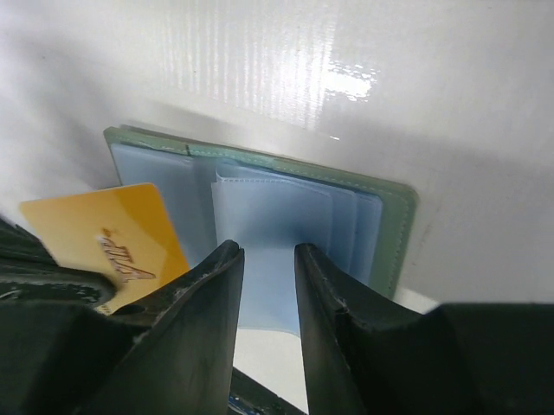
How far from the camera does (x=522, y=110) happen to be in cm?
9.2

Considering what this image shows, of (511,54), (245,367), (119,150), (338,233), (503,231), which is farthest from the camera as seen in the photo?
(245,367)

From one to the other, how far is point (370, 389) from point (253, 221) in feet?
0.35

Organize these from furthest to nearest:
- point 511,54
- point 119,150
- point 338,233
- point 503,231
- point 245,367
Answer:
point 245,367, point 119,150, point 338,233, point 503,231, point 511,54

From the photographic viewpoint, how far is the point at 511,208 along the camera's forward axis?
0.352 ft

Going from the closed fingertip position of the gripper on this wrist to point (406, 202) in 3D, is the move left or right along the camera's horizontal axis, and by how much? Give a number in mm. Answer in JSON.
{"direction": "right", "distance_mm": 49}

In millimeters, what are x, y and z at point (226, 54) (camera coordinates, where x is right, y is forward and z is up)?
(-19, 125, 58)

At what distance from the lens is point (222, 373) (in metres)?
0.10

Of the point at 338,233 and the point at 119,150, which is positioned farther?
the point at 119,150

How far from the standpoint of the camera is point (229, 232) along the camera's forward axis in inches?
6.49

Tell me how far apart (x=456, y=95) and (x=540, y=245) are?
0.06 m

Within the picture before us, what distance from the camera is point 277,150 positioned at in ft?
0.45

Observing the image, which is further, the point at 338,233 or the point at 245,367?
the point at 245,367

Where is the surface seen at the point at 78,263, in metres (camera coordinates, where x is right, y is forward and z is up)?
(-0.084, 0.142, -0.022)

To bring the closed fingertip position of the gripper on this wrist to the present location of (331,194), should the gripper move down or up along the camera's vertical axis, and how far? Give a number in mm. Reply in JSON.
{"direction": "up", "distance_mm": 25}

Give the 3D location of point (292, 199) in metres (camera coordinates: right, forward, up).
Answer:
(0.006, 0.137, 0.004)

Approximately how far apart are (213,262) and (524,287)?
0.359 feet

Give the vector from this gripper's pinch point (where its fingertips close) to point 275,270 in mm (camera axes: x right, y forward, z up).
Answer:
(2, 14, -10)

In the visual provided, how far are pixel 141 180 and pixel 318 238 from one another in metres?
0.10

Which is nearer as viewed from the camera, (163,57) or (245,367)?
(163,57)

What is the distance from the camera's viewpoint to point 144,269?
0.14 metres

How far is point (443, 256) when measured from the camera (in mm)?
128

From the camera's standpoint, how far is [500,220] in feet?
0.36

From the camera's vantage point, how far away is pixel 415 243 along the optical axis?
0.427 feet

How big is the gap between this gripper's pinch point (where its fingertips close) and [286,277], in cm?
2.1

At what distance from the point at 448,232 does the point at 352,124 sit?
52mm
